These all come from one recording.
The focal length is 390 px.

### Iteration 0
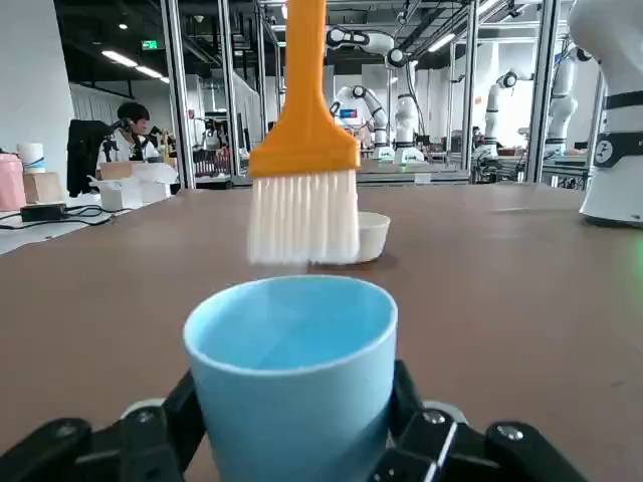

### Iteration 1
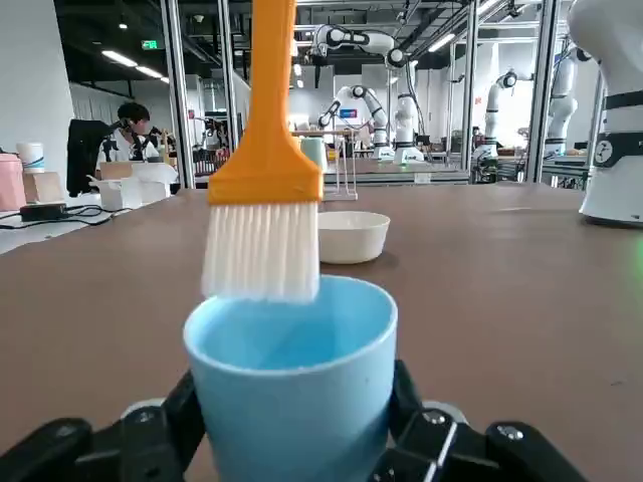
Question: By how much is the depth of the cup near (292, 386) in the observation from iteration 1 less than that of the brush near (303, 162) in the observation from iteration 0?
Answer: 7.0 cm

